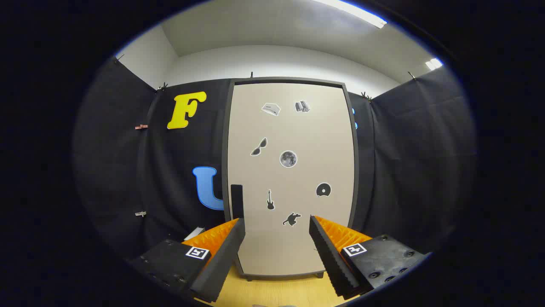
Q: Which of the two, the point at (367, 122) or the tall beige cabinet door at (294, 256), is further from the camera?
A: It's the point at (367, 122).
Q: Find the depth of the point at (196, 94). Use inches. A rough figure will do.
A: It's 33in away.
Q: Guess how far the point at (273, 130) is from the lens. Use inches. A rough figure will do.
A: Estimated at 14in.
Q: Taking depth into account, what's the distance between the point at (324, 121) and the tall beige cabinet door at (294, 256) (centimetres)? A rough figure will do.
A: It's about 47cm.
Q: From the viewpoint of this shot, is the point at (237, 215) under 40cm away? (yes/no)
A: Yes
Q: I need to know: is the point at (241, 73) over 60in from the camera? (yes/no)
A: No
